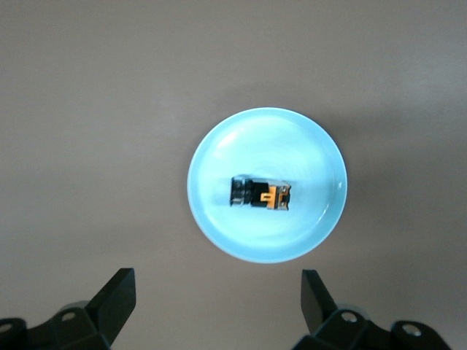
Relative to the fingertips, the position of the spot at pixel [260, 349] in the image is lower.
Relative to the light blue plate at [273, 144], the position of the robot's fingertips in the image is lower.
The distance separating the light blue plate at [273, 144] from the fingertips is 205mm.
